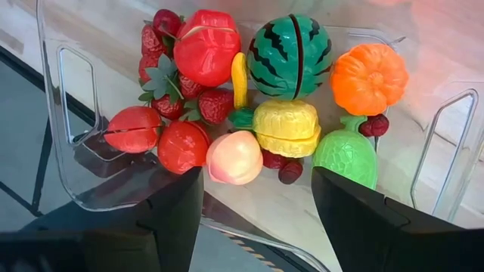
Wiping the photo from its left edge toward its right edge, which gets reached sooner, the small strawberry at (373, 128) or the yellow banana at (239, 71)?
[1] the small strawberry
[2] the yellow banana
2

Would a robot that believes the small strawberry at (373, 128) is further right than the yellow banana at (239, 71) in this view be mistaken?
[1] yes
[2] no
2

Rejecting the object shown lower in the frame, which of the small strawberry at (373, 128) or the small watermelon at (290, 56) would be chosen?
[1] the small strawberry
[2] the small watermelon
2

